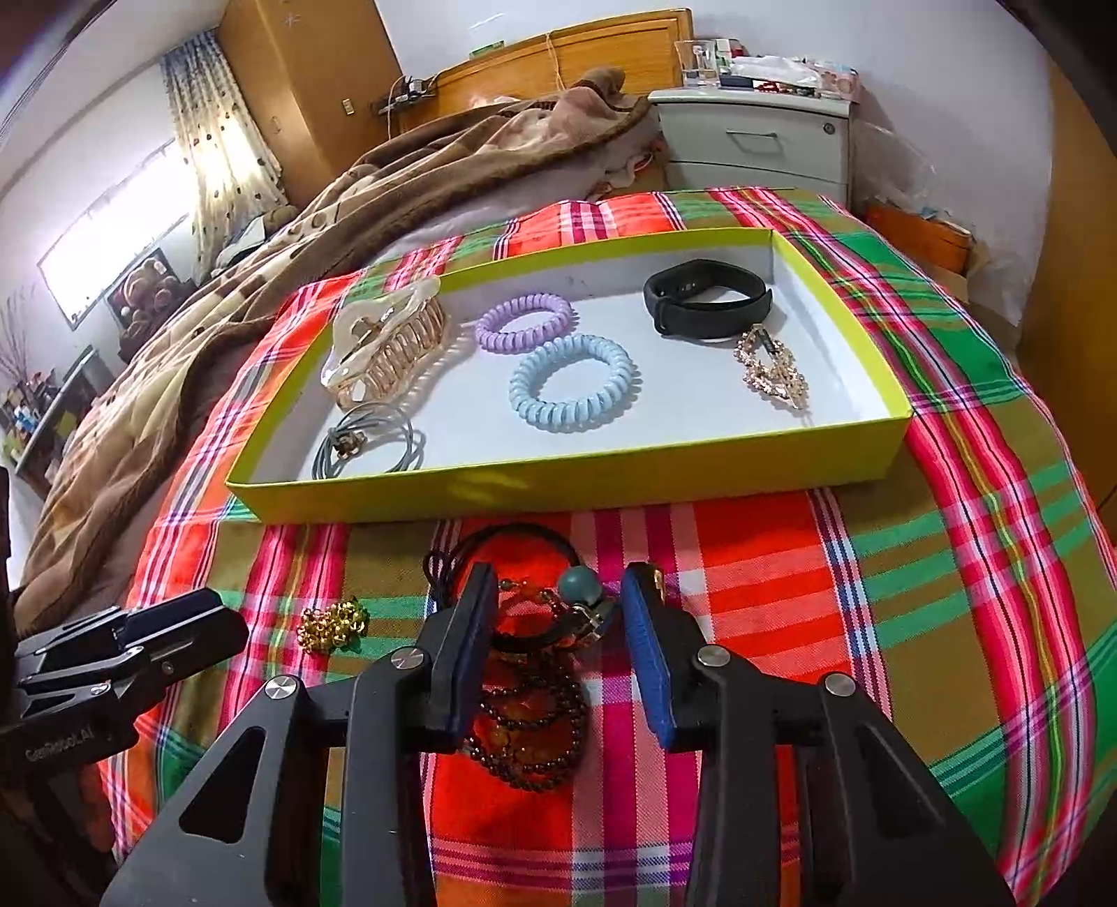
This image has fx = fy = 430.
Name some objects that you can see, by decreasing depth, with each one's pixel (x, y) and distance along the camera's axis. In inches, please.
- purple spiral hair tie: [488, 336]; 8.4 in
- black fitness band: [668, 293]; 7.8 in
- light blue spiral hair tie: [555, 352]; 7.6 in
- gold bead jewelry: [781, 379]; 6.1 in
- black fitness band: [443, 571]; 5.6 in
- gold bead jewelry: [319, 631]; 5.5 in
- black hair tie: [588, 609]; 4.7 in

